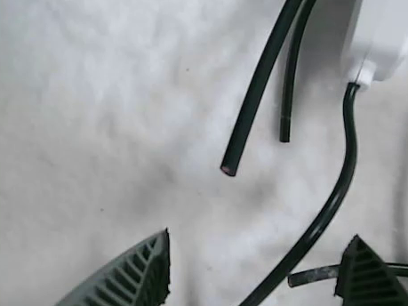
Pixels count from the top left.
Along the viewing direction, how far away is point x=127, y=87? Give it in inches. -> Estimated at 6.2 in.
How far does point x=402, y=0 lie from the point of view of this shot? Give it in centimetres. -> Looks like 12.2 cm.
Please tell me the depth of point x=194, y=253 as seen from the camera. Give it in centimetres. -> Maybe 15.5 cm.
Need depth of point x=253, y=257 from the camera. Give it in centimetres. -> It's about 15.4 cm away.
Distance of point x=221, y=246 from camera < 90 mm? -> Nope.
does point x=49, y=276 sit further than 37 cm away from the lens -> Nope.
